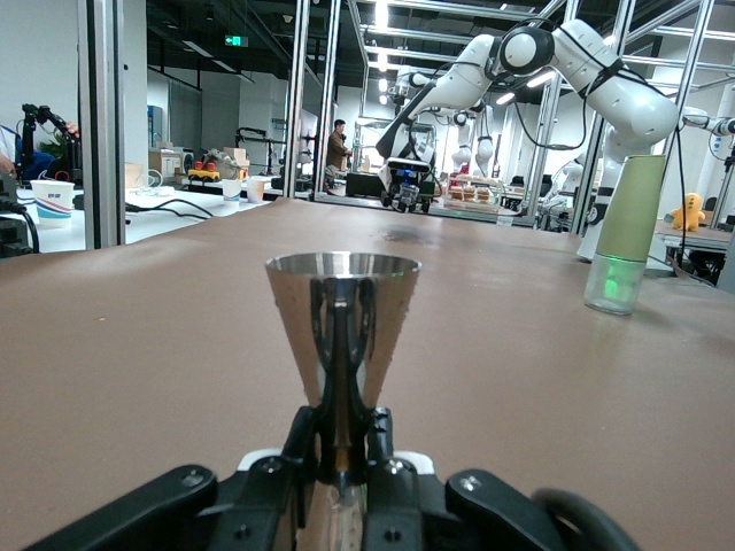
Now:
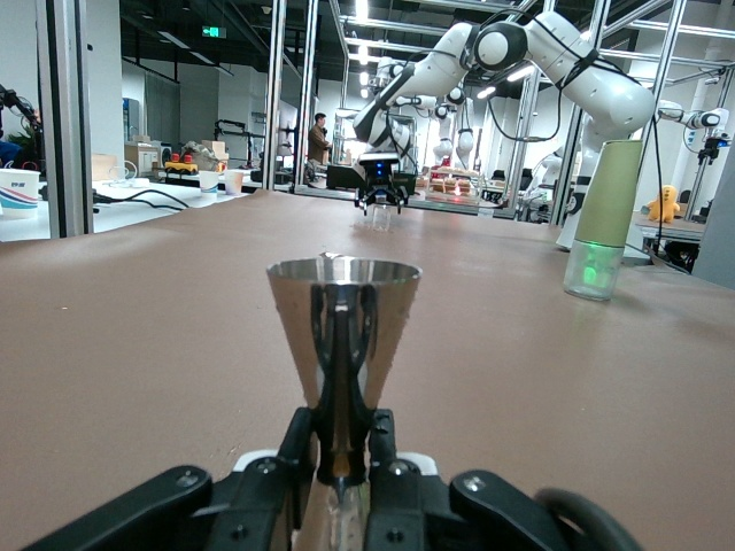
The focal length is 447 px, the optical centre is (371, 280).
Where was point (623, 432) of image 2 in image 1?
[643, 451]
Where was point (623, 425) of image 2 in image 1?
[643, 444]
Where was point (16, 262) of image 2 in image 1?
[56, 272]
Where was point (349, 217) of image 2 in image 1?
[369, 226]
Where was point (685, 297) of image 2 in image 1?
[709, 312]
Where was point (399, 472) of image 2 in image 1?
on the gripper
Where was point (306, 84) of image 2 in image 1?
[326, 92]
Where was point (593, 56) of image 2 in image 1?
[617, 66]
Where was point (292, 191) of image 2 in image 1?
[312, 198]
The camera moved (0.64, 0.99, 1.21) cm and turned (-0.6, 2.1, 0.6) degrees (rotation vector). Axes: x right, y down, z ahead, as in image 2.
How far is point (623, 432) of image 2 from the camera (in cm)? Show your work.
In image 1: (643, 451)
Lens distortion: small
With the camera's turn undone = (643, 451) rotated by (0.6, -2.1, -0.6) degrees = (622, 439)
Parallax in y = 439 - 432 = 7 px, too small to triangulate
Estimated depth: about 30.9 cm
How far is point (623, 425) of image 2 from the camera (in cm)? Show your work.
In image 1: (643, 444)
Lens distortion: small
With the camera's turn undone = (643, 444) rotated by (0.6, -2.1, -0.6) degrees = (622, 433)
Parallax in y = 433 - 425 = 8 px, too small to triangulate
Estimated depth: about 31.7 cm
